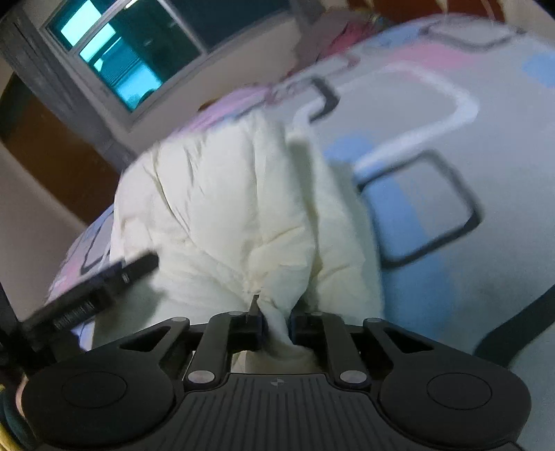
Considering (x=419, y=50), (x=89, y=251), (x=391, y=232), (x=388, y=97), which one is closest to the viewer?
(x=391, y=232)

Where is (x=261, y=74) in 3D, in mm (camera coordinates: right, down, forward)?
(-135, -1241, 1656)

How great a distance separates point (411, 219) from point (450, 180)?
62mm

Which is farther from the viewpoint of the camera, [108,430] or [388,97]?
[388,97]

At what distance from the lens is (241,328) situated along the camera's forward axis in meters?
0.093

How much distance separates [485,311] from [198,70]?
2097 millimetres

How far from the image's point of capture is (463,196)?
0.628 ft

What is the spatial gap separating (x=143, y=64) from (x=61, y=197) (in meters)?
1.571

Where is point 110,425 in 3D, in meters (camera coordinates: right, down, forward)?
(-0.033, 0.037, 0.033)

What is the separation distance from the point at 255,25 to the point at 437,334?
2.091m

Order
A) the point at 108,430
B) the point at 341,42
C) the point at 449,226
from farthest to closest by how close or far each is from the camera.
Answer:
the point at 341,42
the point at 449,226
the point at 108,430

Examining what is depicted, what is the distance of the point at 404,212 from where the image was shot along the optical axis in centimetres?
21.8

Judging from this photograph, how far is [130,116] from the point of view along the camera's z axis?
171.1 centimetres

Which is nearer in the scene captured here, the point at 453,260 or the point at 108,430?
the point at 108,430

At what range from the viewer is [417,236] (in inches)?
7.80

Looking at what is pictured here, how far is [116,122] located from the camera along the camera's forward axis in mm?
1685

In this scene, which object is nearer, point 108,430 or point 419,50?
point 108,430

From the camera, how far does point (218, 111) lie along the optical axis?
81.4 centimetres

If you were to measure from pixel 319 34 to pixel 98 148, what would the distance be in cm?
185.6

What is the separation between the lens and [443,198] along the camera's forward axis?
0.202 m

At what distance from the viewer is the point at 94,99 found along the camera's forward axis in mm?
1486

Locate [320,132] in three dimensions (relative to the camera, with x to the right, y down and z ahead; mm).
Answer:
(63, -164, 369)

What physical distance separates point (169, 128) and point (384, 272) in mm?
2106
